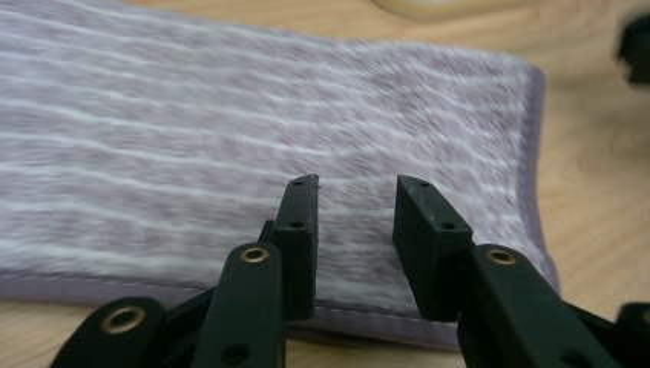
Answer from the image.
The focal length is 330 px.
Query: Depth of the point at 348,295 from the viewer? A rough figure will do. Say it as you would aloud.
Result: five inches
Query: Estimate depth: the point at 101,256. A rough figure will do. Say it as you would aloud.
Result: five inches
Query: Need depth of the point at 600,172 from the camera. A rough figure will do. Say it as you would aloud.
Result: seven inches
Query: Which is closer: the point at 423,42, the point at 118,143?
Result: the point at 118,143
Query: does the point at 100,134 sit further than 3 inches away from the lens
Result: yes
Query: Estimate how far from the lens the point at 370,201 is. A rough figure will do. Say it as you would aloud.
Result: six inches
